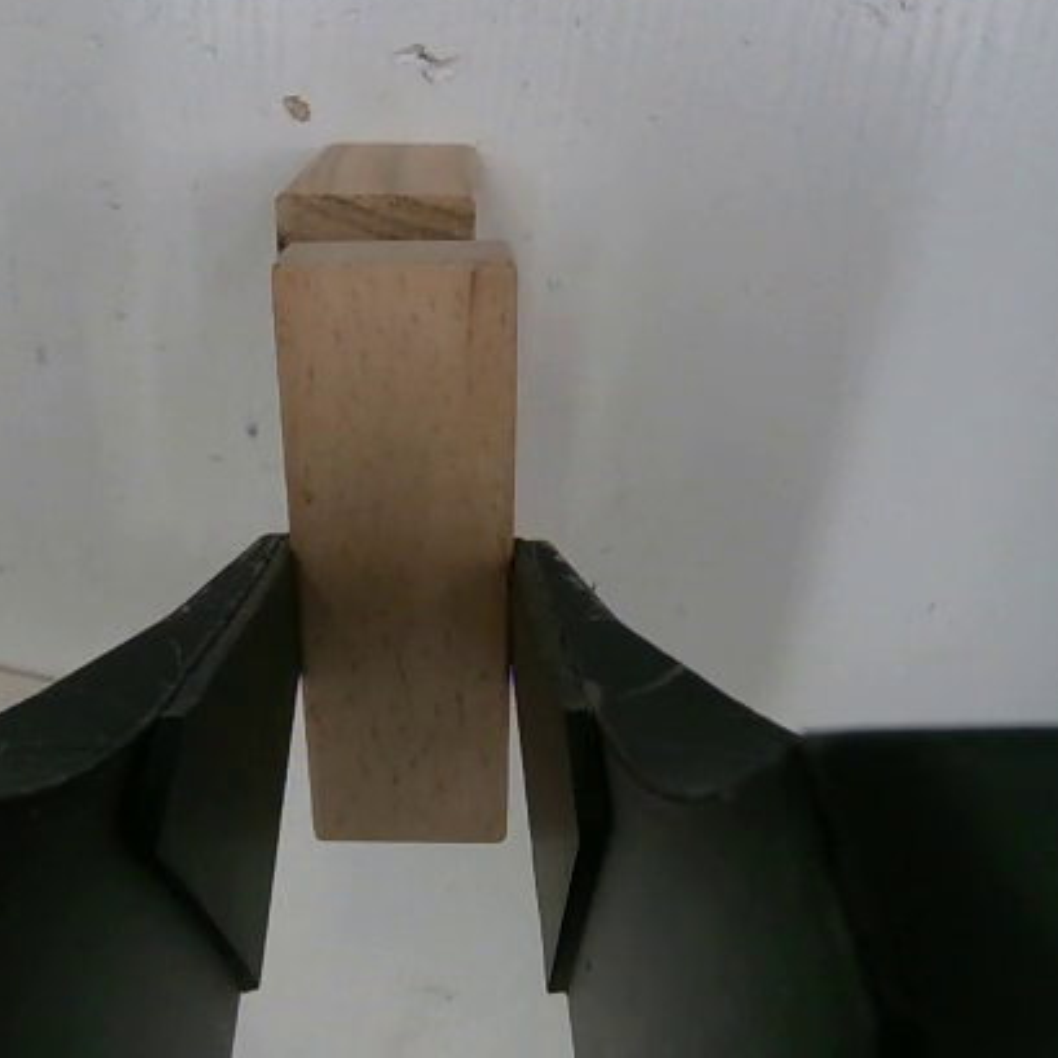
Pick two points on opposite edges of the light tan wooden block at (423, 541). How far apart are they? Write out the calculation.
Actual span ≈ 2.9 cm
Opposite edges: (293, 541), (510, 541)
Apparent span = 510 − 293 = 217 px
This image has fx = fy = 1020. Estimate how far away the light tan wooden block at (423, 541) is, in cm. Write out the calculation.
Depth = focal length × actual span ÷ apparent span = 1020 × 2.9 ÷ 217 = 13.6 cm
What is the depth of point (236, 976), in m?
0.102
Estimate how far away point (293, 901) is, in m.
0.287
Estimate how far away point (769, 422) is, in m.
0.223
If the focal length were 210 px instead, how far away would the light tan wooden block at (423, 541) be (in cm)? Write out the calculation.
Depth = focal length × actual span ÷ apparent span = 210 × 2.9 ÷ 217 = 2.8 cm
